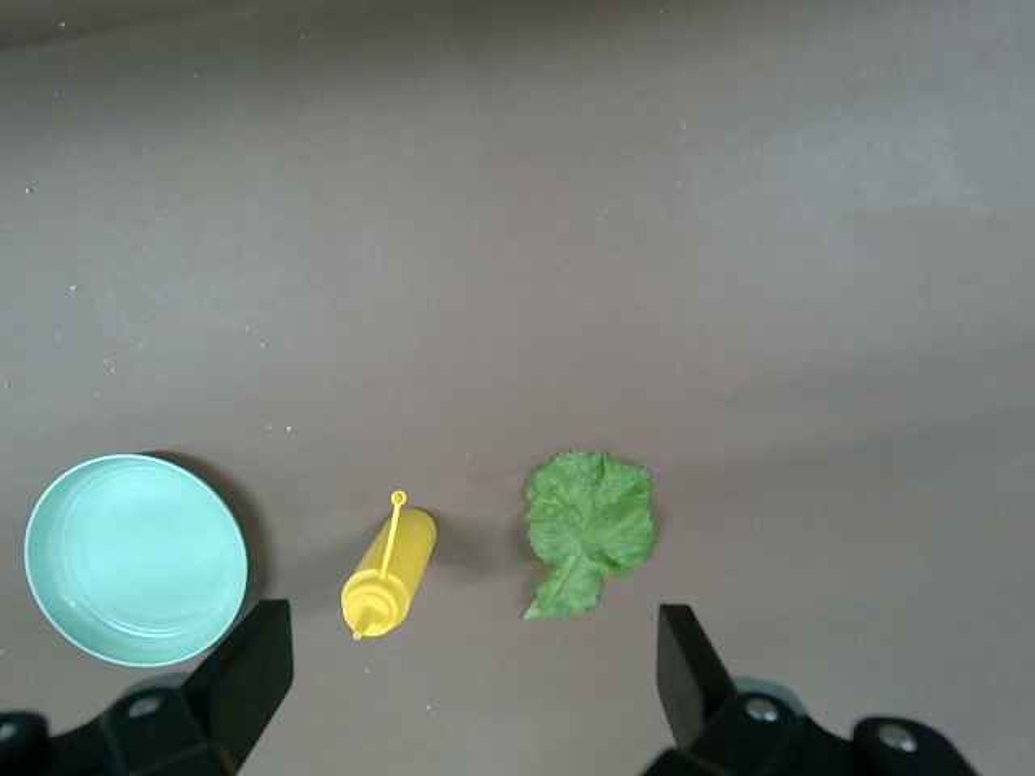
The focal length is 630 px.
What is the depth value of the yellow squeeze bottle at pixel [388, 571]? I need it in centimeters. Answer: It's about 43.9 centimeters away.
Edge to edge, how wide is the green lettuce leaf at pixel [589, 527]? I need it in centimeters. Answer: 11.2 centimeters
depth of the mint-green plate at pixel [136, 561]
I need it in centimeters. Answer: About 57.3 centimeters.
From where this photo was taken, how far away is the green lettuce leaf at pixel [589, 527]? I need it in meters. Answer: That's 0.555 meters.
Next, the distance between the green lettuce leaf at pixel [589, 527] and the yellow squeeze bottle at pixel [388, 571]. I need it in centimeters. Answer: I'd say 19.2 centimeters.
